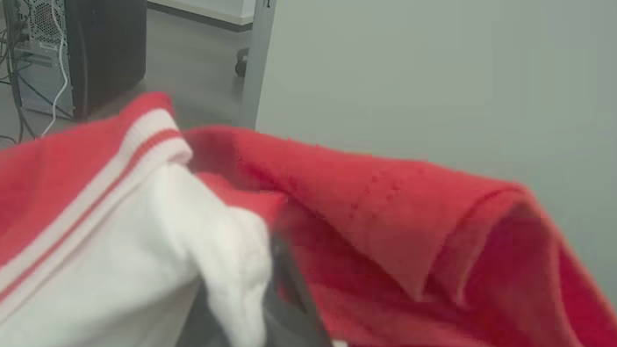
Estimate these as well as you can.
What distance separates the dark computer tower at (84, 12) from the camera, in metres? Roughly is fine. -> 1.13 metres
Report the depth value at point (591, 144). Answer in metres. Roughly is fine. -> 0.51 metres
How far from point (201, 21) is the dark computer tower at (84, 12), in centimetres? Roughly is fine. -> 157 centimetres
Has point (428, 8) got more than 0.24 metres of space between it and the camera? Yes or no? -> yes
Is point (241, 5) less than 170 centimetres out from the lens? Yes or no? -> no
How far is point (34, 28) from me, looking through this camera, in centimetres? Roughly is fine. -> 108 centimetres
